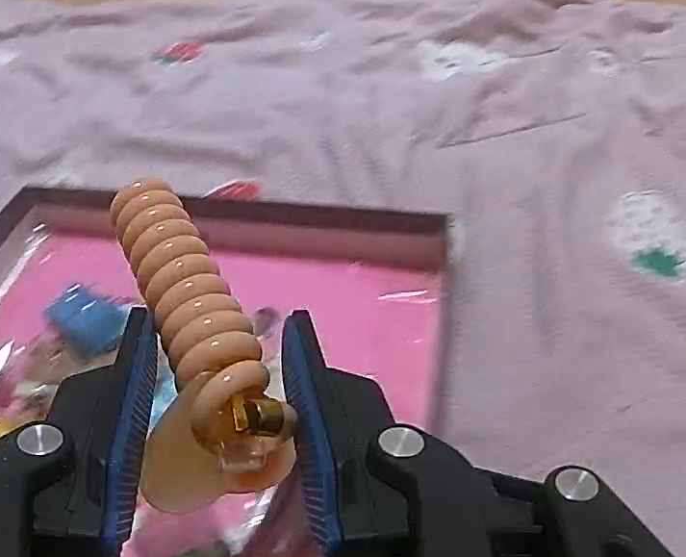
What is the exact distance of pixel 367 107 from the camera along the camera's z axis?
1.505 feet

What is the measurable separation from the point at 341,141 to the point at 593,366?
0.808 ft

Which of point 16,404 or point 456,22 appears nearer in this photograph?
point 16,404

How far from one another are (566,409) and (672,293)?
0.100m

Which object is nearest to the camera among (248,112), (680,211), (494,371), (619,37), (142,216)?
(142,216)

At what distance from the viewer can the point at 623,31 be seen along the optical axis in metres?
0.517

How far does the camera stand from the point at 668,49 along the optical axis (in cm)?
48.5

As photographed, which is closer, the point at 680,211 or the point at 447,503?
the point at 447,503

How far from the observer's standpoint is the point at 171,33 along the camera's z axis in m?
0.594

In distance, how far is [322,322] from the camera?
0.338 metres

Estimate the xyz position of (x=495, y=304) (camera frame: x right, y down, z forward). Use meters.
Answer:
(0.086, 0.016, 0.325)

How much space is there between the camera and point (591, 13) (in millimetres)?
534

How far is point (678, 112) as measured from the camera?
1.359 ft

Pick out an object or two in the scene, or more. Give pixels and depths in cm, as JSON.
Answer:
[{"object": "spiral clip", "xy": [177, 272], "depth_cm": 12.1}]

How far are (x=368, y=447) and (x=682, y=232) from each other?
0.334 metres

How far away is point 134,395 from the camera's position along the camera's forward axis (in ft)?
0.302

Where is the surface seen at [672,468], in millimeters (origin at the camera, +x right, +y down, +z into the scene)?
(164, 97, 247)

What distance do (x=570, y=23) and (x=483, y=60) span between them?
124mm
